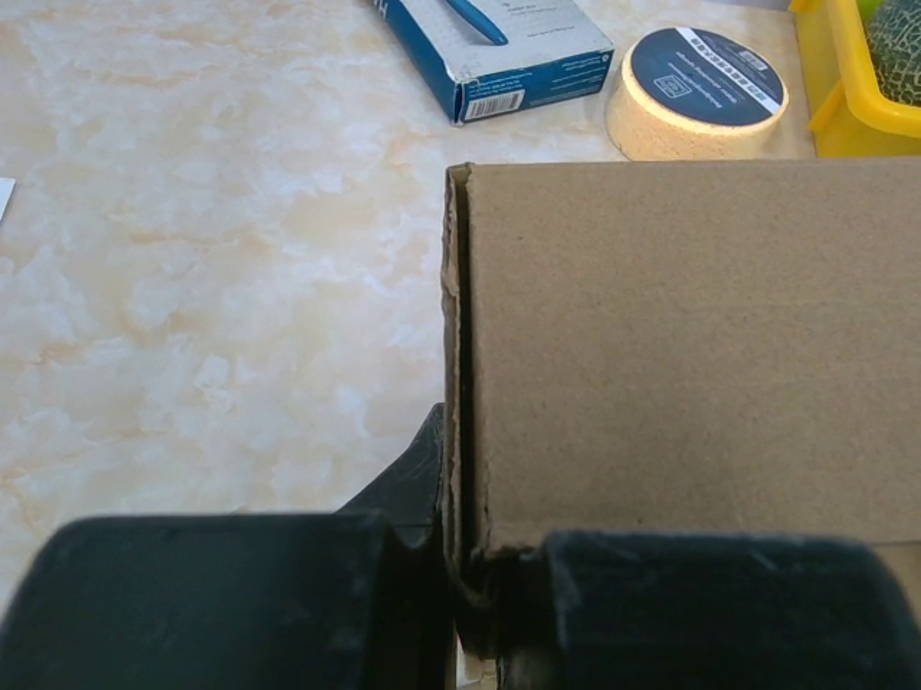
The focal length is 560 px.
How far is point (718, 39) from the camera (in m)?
0.36
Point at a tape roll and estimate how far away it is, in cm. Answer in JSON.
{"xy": [698, 97], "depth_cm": 32.9}
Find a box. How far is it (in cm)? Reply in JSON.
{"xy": [554, 58], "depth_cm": 34.5}
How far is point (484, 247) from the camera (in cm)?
8.8
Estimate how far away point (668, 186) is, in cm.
9.5
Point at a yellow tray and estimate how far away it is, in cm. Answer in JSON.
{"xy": [855, 121], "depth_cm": 32.4}
